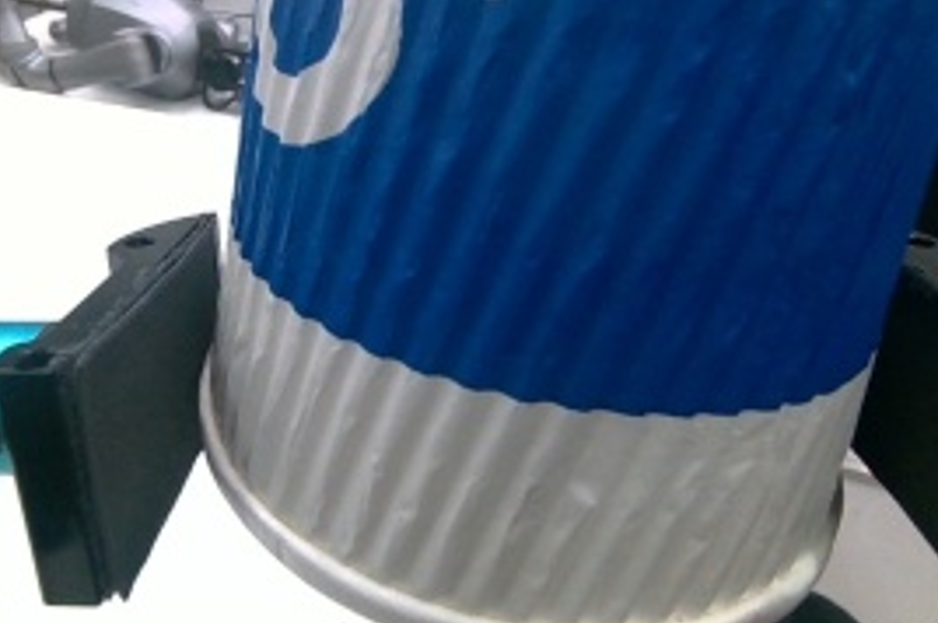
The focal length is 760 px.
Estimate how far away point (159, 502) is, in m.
0.08
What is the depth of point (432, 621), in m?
0.06
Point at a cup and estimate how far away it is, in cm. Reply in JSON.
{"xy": [582, 180], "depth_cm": 5.3}
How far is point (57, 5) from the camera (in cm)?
234.6
